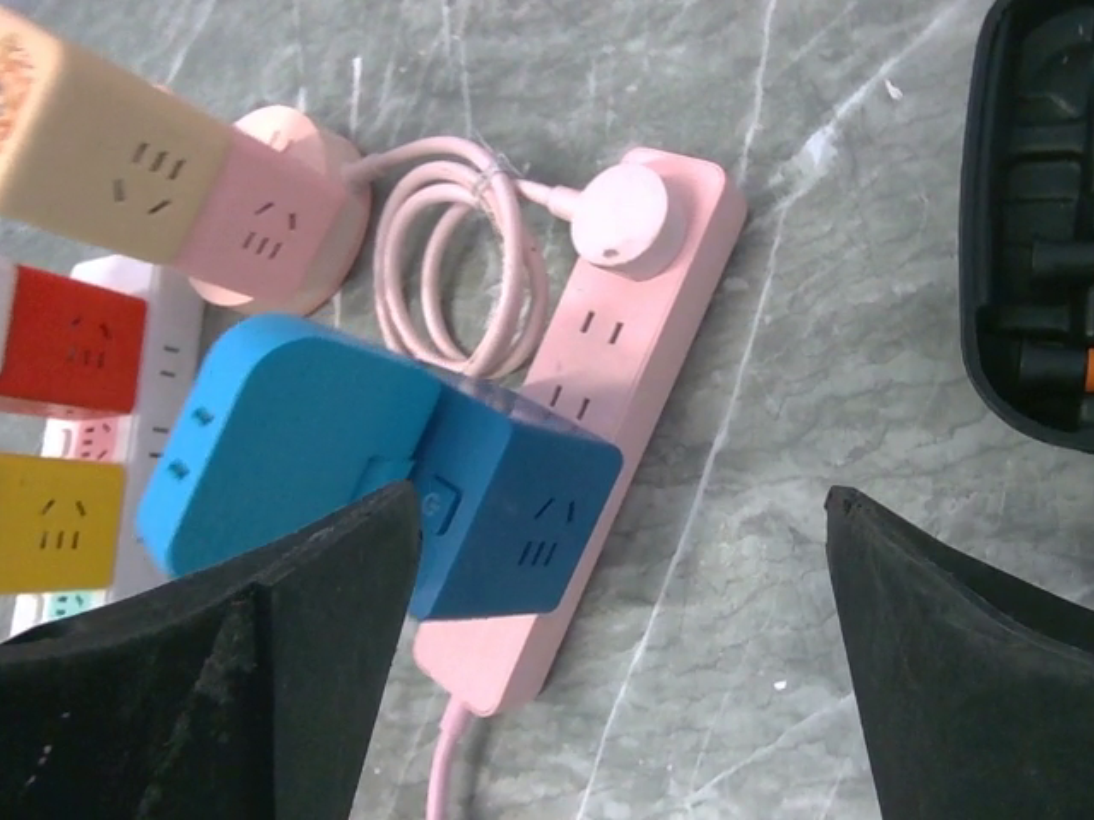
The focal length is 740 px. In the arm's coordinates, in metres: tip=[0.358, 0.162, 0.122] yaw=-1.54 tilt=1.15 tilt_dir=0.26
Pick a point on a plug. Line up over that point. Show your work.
Plug: pixel (74, 149)
Spot straight below the gripper: (785, 530)
Gap right in the picture ≈ -0.177 m
Gap up in the picture ≈ 0.111 m
Picture right, in the arm's axes = (cos(yaw), sin(yaw)) = (cos(-1.54), sin(-1.54)) = (0.031, -1.000)
Picture up, in the arm's axes = (-sin(yaw), cos(yaw)) = (1.000, 0.031)
Move = gap right * picture right + gap up * picture up = -0.177 * (0.031, -1.000) + 0.111 * (1.000, 0.031) = (0.106, 0.180) m
Goal = tip + move = (0.358, 0.162) + (0.106, 0.180) = (0.464, 0.342) m
Length of the move = sqrt(0.106^2 + 0.180^2) = 0.209 m
Lined up before the move (within 0.02 m)? 0.209 >= 0.02, so no
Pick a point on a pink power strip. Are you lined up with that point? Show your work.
Pink power strip: pixel (628, 316)
Spot straight below the gripper: (785, 530)
Gap right in the picture ≈ -0.042 m
Gap up in the picture ≈ 0.070 m
Picture right, in the arm's axes = (cos(yaw), sin(yaw)) = (cos(-1.54), sin(-1.54)) = (0.031, -1.000)
Picture up, in the arm's axes = (-sin(yaw), cos(yaw)) = (1.000, 0.031)
Move = gap right * picture right + gap up * picture up = -0.042 * (0.031, -1.000) + 0.070 * (1.000, 0.031) = (0.069, 0.044) m
Goal = tip + move = (0.358, 0.162) + (0.069, 0.044) = (0.427, 0.206) m
Length of the move = sqrt(0.069^2 + 0.044^2) = 0.082 m
Lined up (within 0.02 m)? 0.082 >= 0.02, so no
